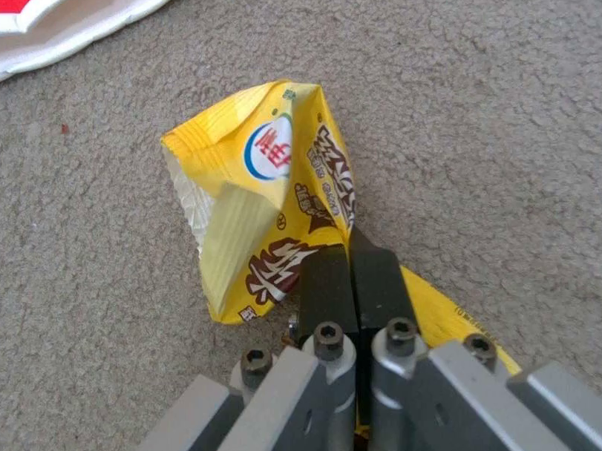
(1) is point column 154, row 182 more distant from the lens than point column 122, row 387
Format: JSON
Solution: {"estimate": true}
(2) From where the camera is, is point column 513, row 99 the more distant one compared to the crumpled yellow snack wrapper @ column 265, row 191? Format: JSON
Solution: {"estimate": true}
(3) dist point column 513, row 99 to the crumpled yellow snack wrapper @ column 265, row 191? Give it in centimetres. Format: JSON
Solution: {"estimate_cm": 10.3}
